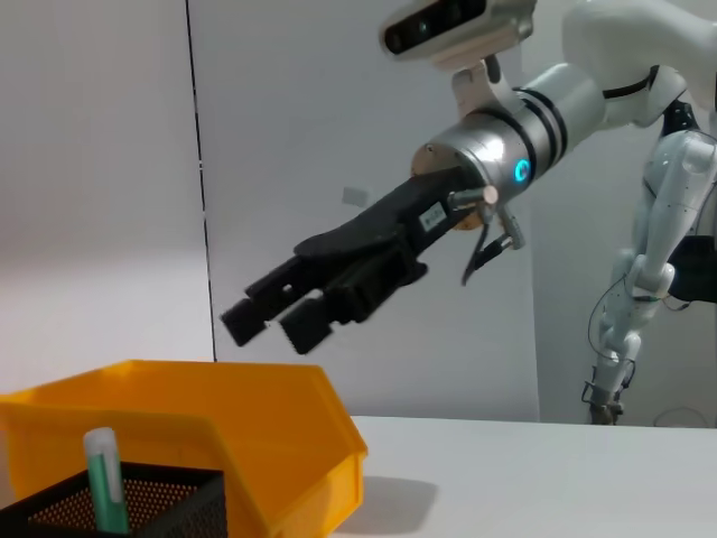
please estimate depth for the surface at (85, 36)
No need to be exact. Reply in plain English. Around 663 mm.
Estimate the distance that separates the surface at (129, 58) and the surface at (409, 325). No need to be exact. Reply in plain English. Around 429 mm.
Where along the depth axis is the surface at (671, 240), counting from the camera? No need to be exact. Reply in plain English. Around 1701 mm.
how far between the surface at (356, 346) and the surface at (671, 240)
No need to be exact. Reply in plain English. Around 1185 mm.
